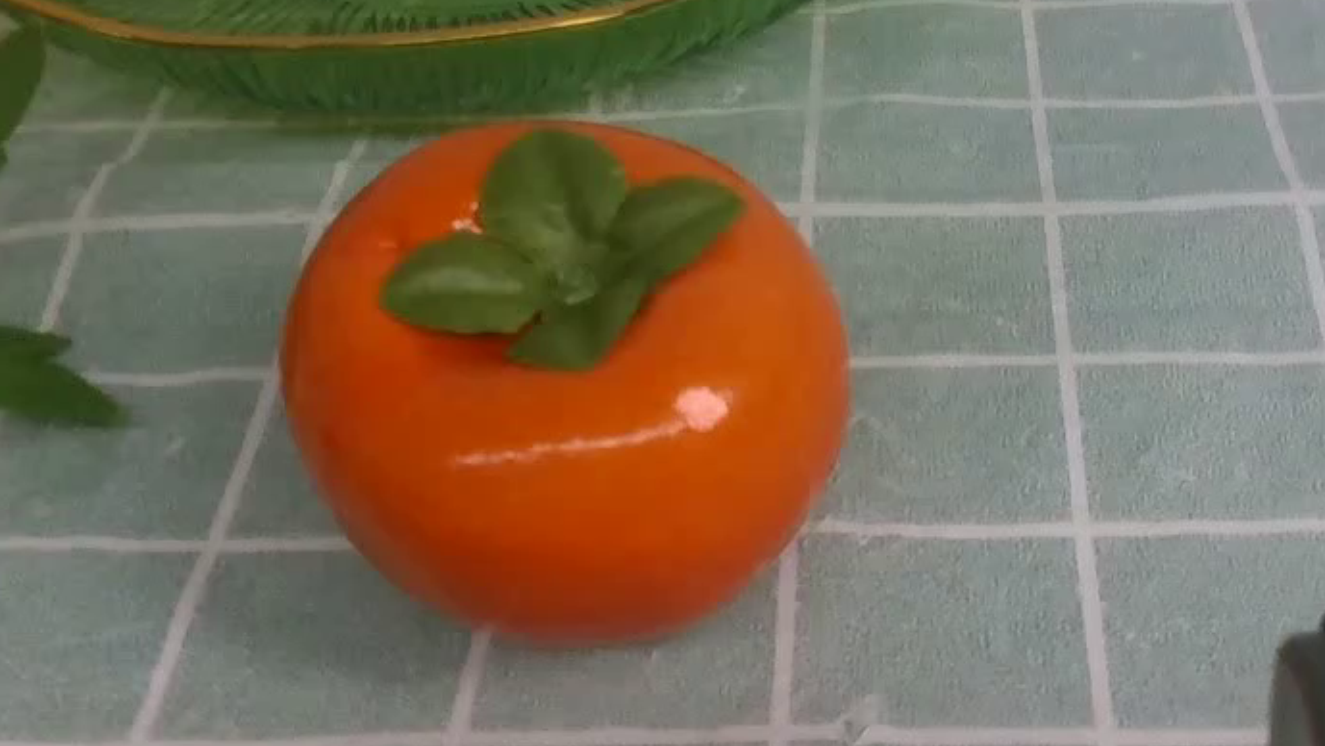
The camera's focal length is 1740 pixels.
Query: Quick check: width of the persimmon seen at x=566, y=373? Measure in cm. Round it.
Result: 8 centimeters.
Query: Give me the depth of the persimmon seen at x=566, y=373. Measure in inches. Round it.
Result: 10 inches.
